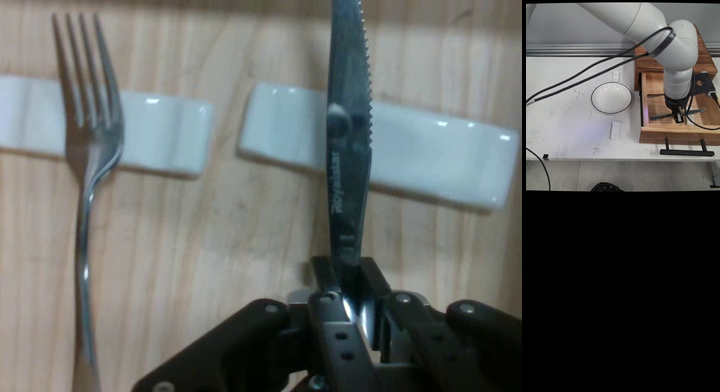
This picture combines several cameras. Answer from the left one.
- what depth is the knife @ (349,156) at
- 17.9 centimeters
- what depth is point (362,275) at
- 16.6 centimeters
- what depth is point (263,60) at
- 22.6 centimeters
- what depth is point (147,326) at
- 23.3 centimeters
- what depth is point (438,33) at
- 21.5 centimeters
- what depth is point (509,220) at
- 20.9 centimeters
